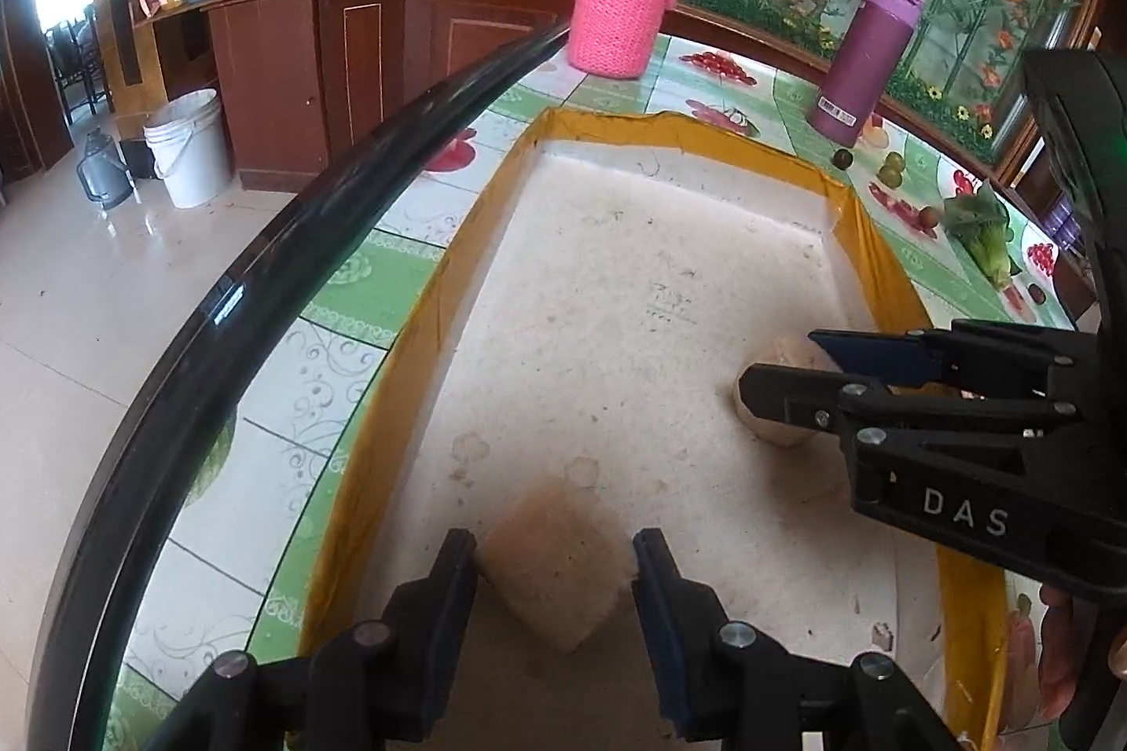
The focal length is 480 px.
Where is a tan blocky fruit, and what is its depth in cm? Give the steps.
Location: (556, 584)
Edge pixels: (505, 513), (615, 609)
Apparent size = √((615 - 505)² + (609 - 513)²) = 146 px
Real size ≈ 3.4 cm
Distance from the camera = focal length · real size / apparent size = 480 · 3.4 / 146 = 11.2 cm
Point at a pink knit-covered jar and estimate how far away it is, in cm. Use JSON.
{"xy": [622, 10], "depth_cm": 28.5}
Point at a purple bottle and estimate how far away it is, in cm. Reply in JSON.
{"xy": [866, 65], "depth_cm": 30.7}
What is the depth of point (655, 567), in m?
0.10
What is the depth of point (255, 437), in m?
0.14
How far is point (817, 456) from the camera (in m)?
0.17
